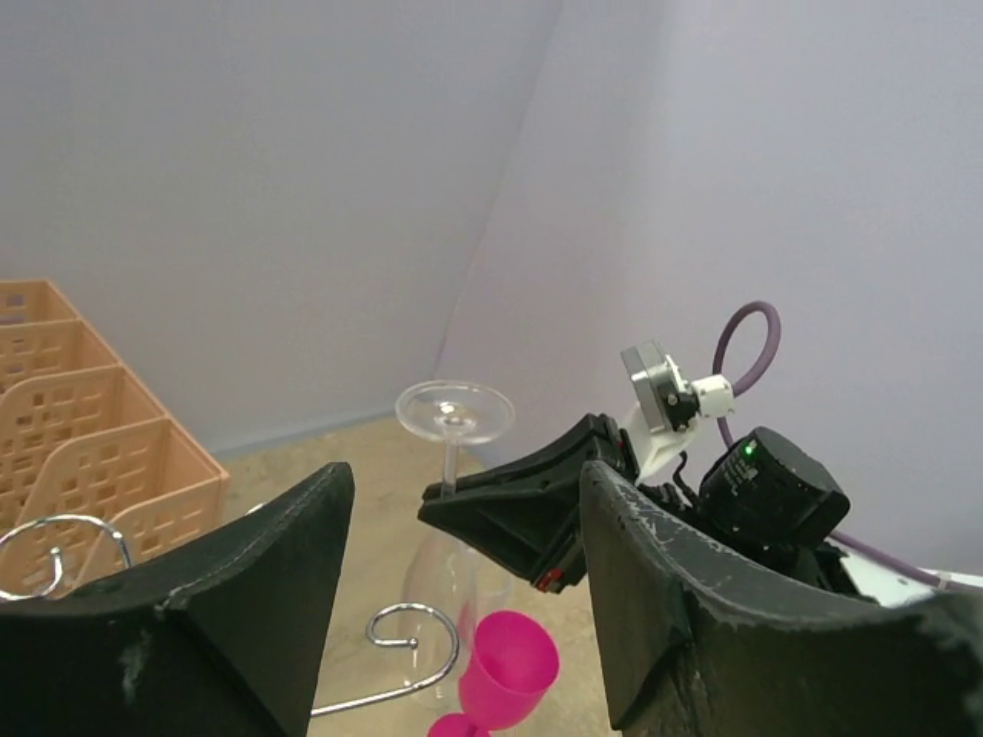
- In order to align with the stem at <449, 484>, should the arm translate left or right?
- My answer: left.
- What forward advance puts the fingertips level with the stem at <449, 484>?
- The stem at <449, 484>: 0.116 m.
